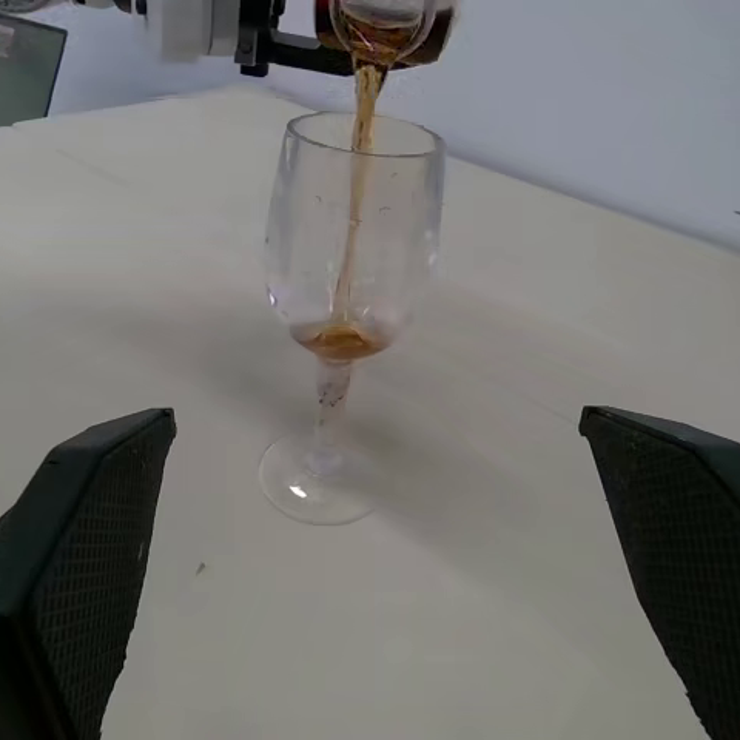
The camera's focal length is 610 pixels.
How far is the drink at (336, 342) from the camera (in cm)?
25.1
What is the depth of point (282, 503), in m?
0.312
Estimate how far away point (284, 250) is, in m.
0.234
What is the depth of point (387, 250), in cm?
22.6
